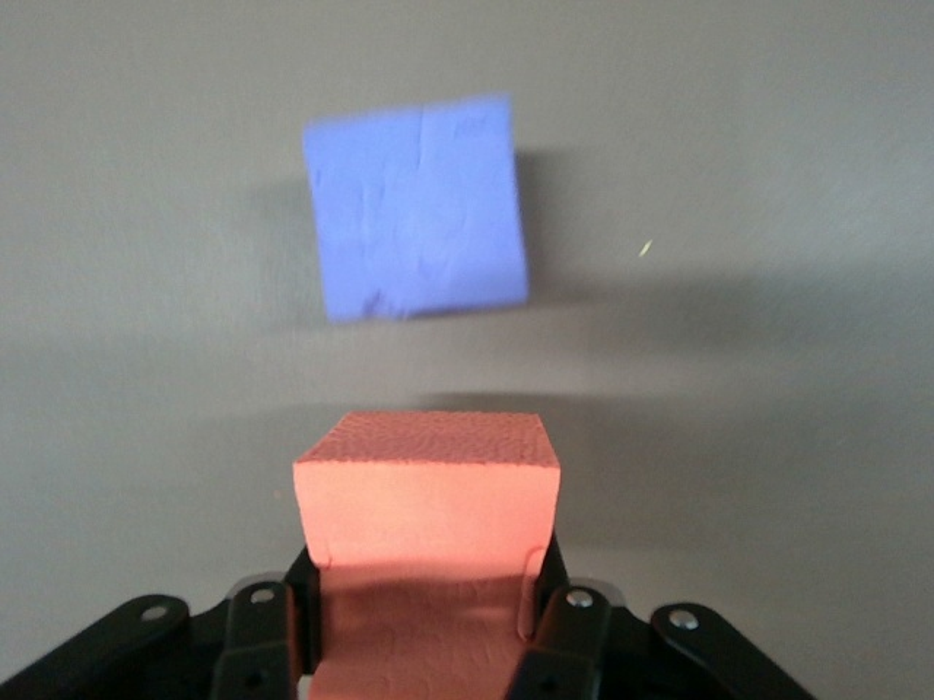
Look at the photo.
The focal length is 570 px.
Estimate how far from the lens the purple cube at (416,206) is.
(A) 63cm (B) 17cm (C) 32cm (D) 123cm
B
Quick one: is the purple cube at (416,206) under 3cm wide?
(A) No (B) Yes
A
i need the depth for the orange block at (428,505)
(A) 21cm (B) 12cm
B
